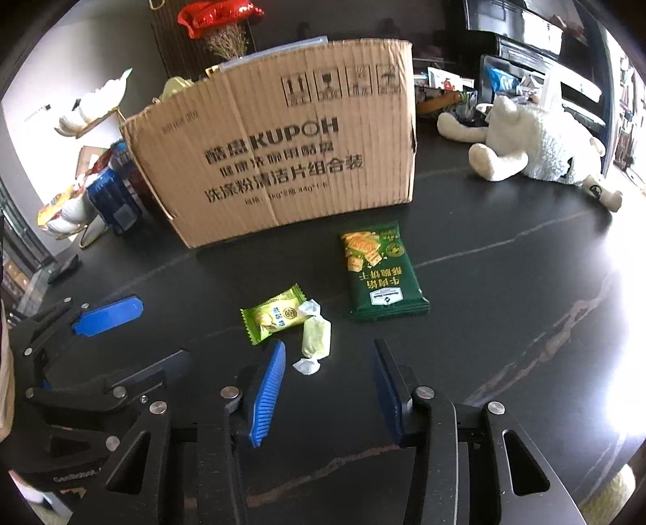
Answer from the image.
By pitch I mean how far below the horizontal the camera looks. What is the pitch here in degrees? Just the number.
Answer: 49
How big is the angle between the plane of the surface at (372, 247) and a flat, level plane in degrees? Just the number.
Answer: 3
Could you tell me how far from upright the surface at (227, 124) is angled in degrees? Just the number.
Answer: 1
